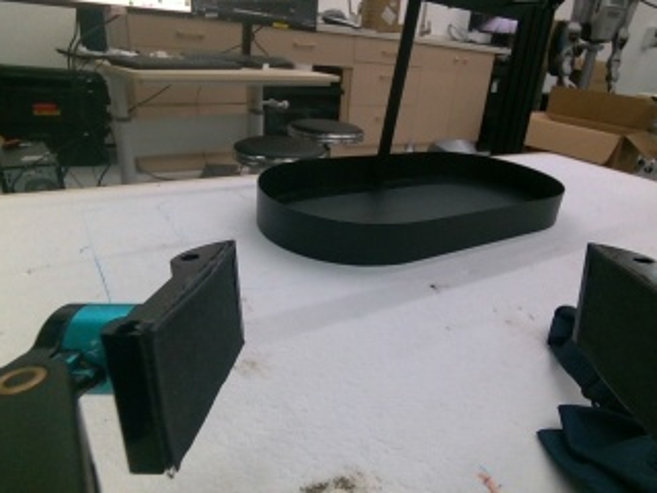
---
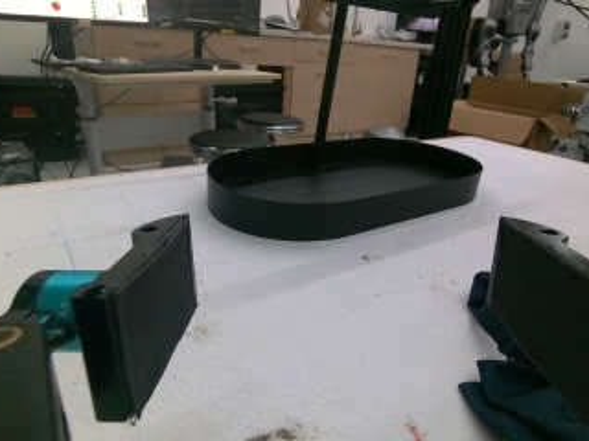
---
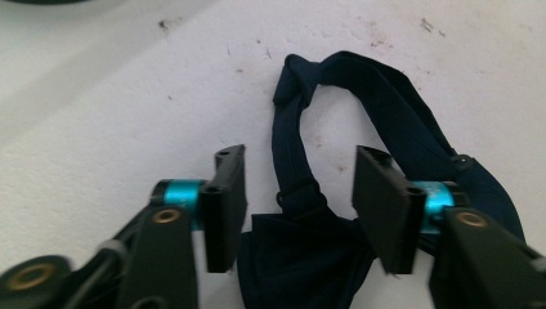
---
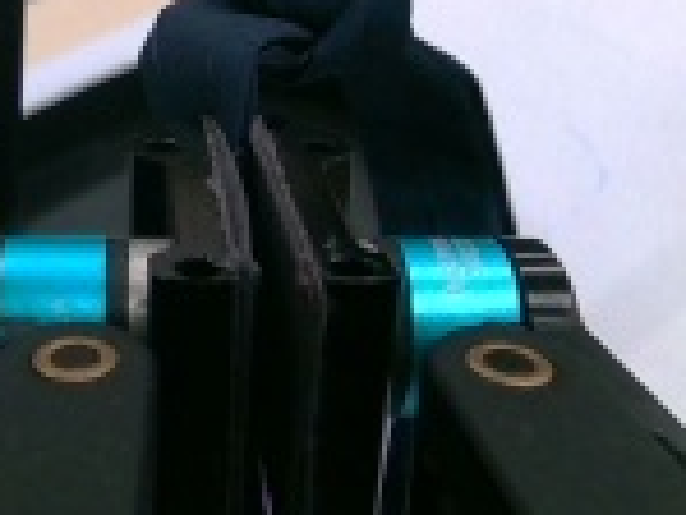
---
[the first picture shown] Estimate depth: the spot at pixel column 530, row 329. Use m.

About 0.24 m.

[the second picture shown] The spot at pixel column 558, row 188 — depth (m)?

About 0.46 m.

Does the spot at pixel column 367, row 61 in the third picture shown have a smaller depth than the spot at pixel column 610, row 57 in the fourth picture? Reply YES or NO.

YES.

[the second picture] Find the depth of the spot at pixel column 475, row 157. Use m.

About 0.57 m.

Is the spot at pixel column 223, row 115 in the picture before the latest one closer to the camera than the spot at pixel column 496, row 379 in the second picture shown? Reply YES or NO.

YES.

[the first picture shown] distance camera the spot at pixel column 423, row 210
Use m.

About 0.40 m.

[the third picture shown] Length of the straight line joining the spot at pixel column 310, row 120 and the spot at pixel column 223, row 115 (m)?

About 0.04 m.

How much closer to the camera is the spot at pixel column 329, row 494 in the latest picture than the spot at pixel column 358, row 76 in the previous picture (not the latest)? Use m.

0.05 m.

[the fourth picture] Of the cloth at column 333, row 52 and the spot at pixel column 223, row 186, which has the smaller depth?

The spot at pixel column 223, row 186.

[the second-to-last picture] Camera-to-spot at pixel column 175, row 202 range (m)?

About 0.08 m.

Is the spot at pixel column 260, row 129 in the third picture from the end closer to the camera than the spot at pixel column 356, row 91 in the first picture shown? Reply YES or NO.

YES.

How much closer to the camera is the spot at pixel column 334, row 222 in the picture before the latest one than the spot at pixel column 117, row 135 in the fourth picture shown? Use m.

0.29 m.

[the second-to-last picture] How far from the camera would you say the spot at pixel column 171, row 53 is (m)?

About 0.15 m.

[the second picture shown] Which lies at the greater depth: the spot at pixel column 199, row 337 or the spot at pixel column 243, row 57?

The spot at pixel column 243, row 57.

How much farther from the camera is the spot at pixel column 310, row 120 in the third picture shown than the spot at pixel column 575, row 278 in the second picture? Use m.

0.07 m.

